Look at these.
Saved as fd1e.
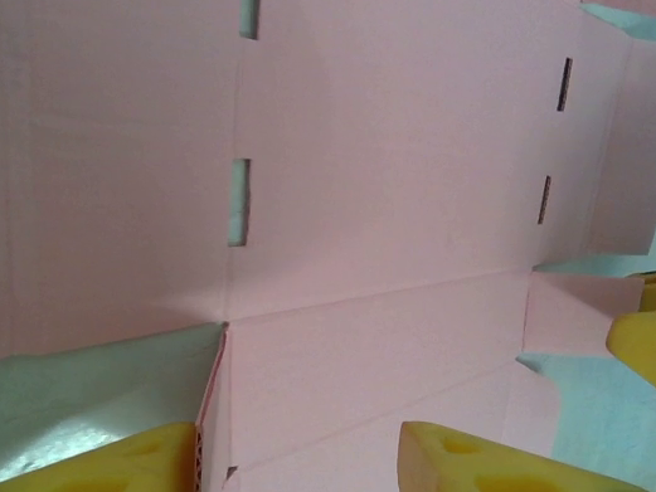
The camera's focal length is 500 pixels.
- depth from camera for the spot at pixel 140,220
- around 3.9 inches
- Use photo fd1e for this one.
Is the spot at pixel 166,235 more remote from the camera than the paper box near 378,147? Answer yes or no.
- no
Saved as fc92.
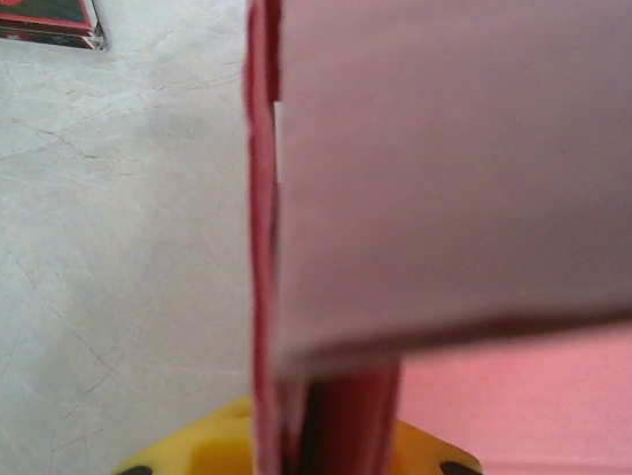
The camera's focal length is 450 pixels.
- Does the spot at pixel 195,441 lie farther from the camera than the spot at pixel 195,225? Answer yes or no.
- no
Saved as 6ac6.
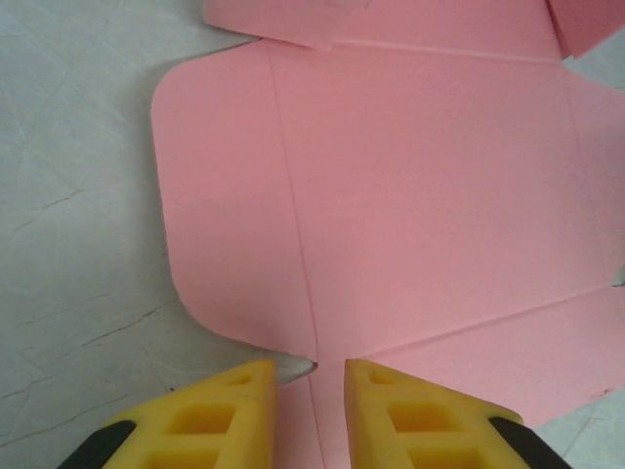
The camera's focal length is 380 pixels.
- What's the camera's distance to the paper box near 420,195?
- around 5.2 inches
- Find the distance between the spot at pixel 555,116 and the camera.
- around 6.6 inches
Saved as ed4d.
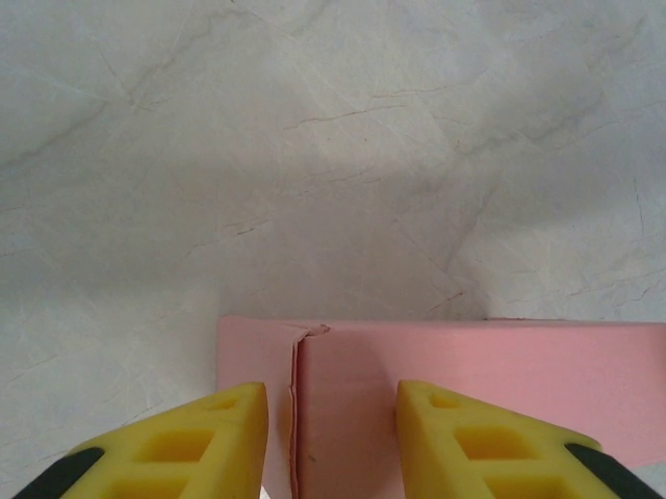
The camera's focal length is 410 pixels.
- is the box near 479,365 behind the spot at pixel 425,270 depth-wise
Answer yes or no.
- no
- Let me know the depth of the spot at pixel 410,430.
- around 3.1 inches
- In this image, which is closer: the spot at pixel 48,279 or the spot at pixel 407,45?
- the spot at pixel 48,279
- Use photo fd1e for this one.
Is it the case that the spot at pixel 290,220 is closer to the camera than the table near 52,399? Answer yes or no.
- no
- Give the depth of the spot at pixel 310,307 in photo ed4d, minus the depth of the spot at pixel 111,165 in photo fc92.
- 1.9 inches
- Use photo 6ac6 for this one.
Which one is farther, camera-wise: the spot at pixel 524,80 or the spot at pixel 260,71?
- the spot at pixel 524,80
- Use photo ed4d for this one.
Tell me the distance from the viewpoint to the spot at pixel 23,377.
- around 5.8 inches
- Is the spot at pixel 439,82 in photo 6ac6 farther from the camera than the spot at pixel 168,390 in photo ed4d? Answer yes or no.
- no
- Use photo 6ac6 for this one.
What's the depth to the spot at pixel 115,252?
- around 3.7 inches
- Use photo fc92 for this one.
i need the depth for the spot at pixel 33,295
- around 5.0 inches
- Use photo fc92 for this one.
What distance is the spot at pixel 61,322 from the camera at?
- around 4.9 inches
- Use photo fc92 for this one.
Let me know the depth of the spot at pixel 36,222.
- around 5.4 inches
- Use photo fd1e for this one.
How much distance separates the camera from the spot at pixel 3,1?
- around 3.0 inches
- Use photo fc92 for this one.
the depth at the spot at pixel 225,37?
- around 6.8 inches
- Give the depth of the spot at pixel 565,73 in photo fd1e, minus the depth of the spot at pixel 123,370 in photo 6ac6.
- 4.6 inches
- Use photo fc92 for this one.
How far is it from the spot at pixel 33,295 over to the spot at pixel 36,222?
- around 1.0 inches
